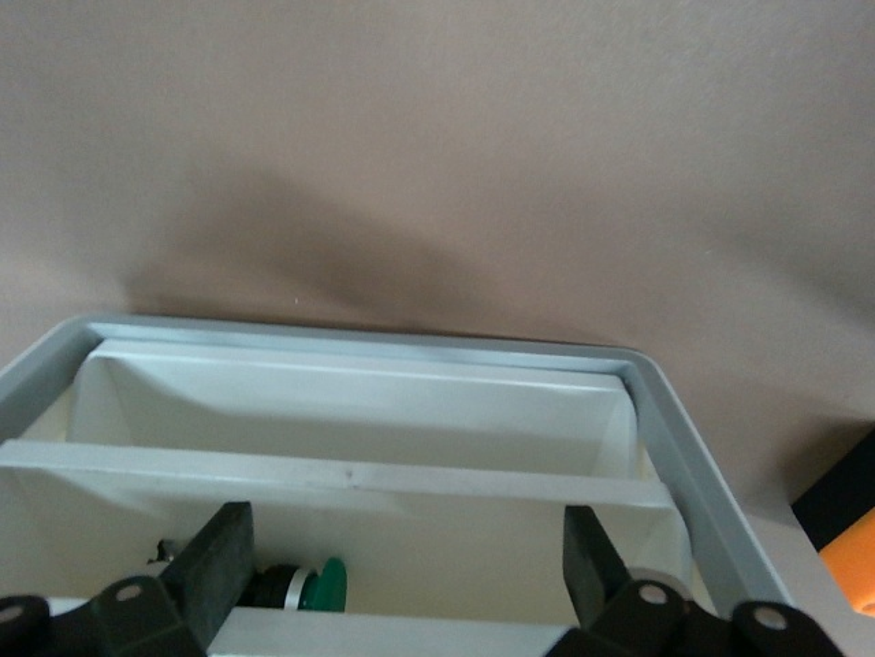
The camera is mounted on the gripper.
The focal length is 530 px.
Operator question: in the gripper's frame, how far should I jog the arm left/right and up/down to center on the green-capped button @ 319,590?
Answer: 0.037 m to the left / 0.041 m down
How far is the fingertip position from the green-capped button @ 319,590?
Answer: 0.067 m
